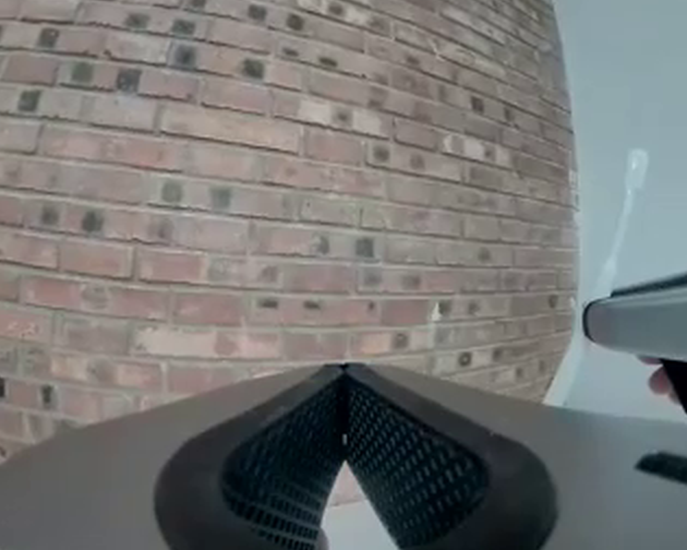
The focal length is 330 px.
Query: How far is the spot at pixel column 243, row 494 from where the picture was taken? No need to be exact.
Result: 62 millimetres
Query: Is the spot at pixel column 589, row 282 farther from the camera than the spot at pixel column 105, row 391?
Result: yes
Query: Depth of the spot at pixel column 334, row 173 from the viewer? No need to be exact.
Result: 558 millimetres
